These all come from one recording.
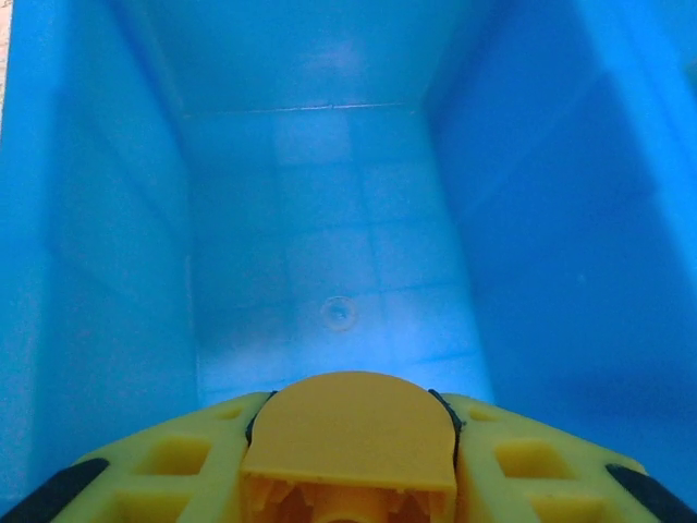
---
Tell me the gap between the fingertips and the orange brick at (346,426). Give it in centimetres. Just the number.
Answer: 2.6
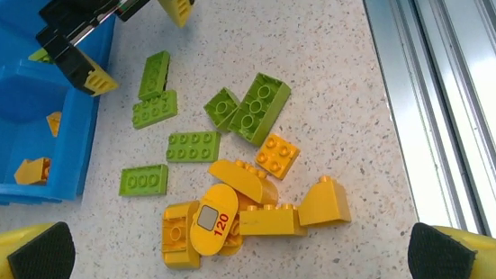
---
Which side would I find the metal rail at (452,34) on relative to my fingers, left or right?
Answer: right
